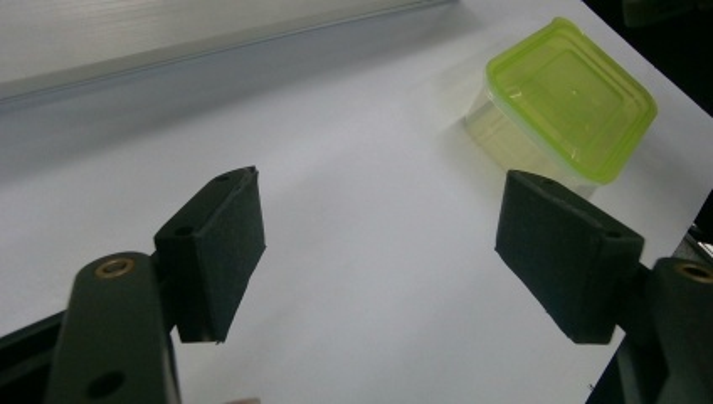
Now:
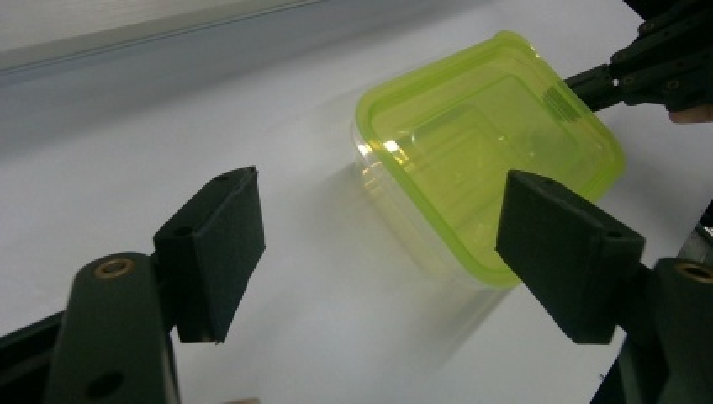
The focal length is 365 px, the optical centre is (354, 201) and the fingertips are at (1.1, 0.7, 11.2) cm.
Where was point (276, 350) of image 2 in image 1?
[281, 352]
